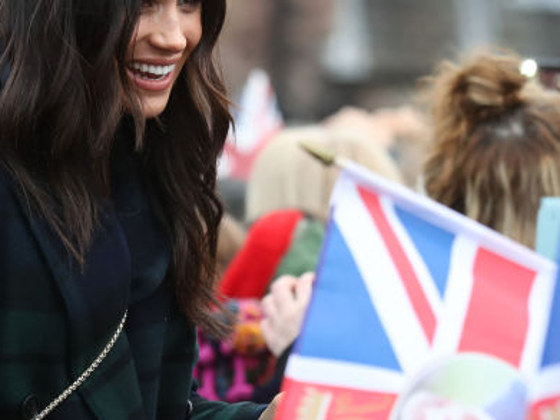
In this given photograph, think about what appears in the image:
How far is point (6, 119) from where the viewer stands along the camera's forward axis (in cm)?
653

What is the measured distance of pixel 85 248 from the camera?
259 inches

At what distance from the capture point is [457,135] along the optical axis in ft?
29.6

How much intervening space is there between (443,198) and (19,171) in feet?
8.14

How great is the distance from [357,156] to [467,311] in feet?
13.9

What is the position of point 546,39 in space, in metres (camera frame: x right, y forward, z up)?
(2.19, 35.44, 1.40)

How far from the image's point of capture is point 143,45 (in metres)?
6.83

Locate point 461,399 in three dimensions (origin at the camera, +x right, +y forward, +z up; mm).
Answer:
(247, 5847, -256)

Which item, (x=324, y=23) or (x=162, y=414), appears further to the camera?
(x=324, y=23)

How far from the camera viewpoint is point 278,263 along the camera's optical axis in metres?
9.85

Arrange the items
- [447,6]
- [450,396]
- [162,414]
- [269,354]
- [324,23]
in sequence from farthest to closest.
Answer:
1. [447,6]
2. [324,23]
3. [269,354]
4. [162,414]
5. [450,396]

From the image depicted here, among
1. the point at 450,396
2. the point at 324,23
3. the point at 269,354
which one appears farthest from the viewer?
the point at 324,23

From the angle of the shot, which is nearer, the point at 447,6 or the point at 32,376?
the point at 32,376

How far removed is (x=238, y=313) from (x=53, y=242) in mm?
2953

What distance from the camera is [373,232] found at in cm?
609

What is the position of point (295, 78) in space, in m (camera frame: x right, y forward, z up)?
(0.10, 26.13, 0.80)

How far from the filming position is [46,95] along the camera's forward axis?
21.5ft

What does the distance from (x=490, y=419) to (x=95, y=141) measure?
3.80 feet

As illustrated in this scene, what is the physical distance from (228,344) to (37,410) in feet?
10.3

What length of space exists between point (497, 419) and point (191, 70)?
164cm

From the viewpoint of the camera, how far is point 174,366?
7.13 m

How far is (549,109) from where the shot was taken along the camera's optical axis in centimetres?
901

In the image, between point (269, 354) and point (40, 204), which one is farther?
point (269, 354)
